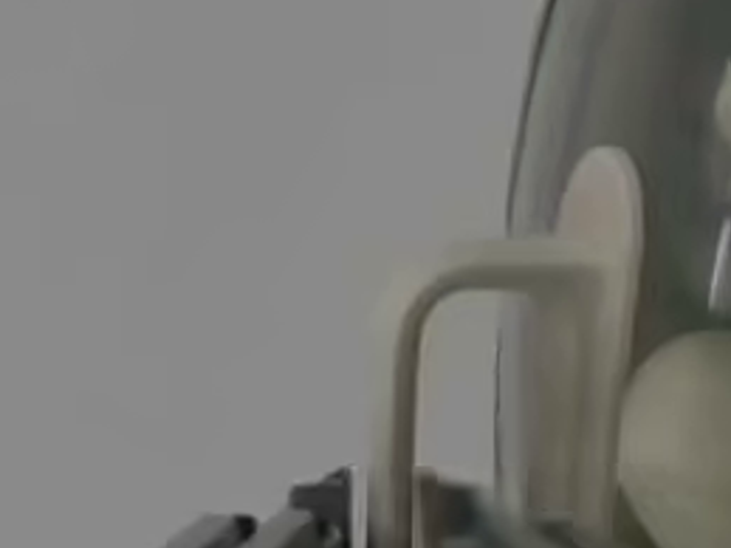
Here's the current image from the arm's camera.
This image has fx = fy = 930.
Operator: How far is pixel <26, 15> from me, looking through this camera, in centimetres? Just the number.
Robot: 48.5
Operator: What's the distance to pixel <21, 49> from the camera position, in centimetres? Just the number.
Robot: 48.7
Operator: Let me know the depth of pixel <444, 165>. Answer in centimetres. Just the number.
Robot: 51.7
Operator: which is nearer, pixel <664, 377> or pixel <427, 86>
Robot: pixel <664, 377>
